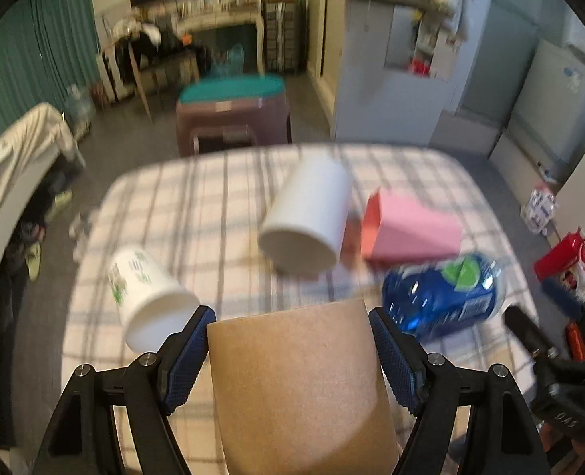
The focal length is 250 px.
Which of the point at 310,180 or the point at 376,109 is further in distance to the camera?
the point at 376,109

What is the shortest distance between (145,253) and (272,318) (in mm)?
164

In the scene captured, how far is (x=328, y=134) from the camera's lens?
1.29 metres

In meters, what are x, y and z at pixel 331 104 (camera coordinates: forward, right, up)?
(1.273, 0.228, 0.774)

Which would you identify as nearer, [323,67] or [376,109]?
[376,109]

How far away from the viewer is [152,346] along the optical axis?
0.17m

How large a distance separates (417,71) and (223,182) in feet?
4.07

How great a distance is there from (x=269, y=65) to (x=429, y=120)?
1.45m

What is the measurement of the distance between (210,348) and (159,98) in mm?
2310

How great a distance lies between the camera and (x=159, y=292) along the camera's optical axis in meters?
0.15

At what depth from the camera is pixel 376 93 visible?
1.00m

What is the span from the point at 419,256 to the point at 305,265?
10.6 centimetres

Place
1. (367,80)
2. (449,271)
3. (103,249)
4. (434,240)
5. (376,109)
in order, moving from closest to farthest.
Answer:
(449,271) < (434,240) < (103,249) < (367,80) < (376,109)

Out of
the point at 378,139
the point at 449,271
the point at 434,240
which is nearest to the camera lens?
the point at 449,271

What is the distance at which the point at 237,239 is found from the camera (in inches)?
10.04

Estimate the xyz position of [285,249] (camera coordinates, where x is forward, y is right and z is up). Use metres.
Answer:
(0.206, -0.006, -0.010)

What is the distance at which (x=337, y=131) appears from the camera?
46.95 inches

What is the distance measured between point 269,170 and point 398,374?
0.946 feet

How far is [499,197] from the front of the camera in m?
1.08

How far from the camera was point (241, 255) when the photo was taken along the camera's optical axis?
245mm

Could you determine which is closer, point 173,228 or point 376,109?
point 173,228

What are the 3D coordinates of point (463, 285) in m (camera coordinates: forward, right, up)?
(0.156, 0.133, -0.036)

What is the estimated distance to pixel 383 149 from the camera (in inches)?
13.79
